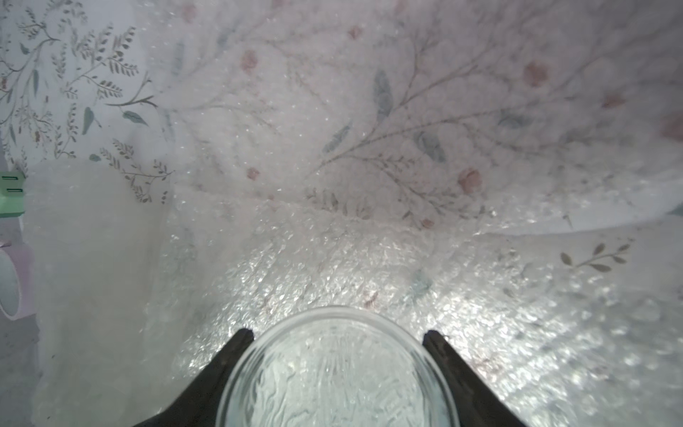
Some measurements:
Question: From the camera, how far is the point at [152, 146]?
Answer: 22.0 cm

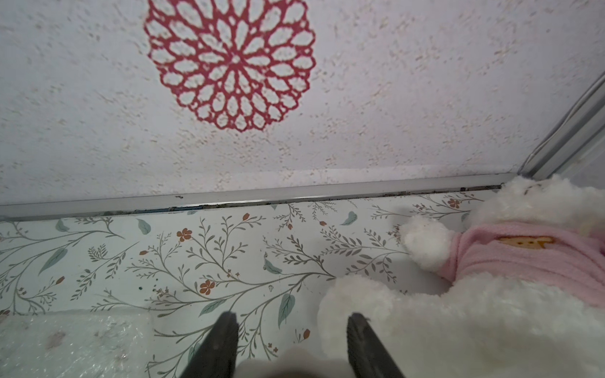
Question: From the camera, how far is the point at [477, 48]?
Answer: 28.0 cm

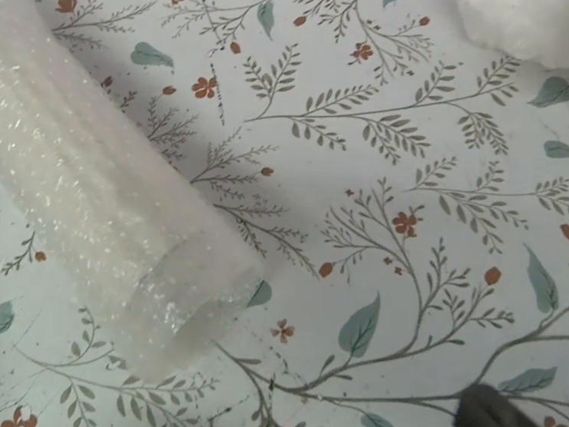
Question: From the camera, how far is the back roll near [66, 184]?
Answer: 22.6 cm

